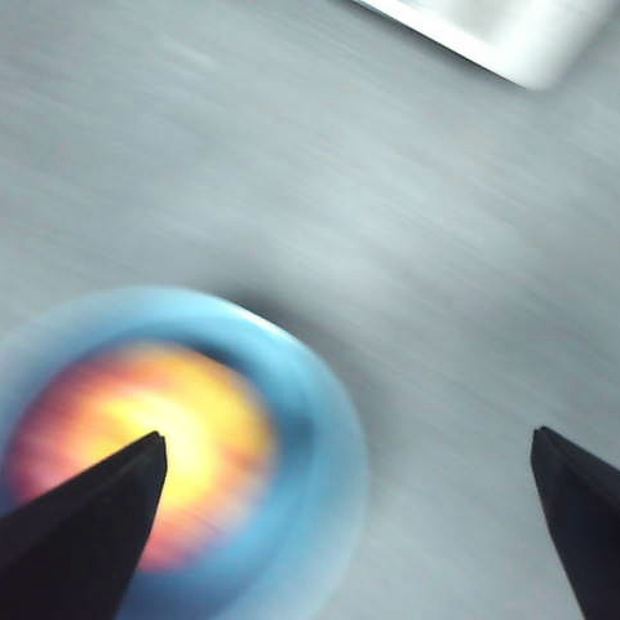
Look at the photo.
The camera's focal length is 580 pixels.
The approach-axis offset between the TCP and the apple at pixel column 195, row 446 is 5.3 centimetres.
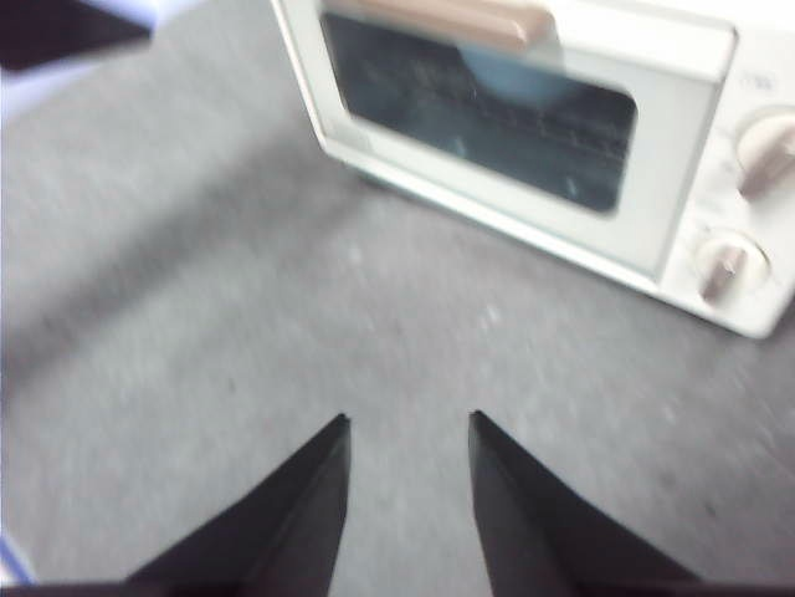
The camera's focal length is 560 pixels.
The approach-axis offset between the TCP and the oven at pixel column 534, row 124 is 23.9 centimetres.
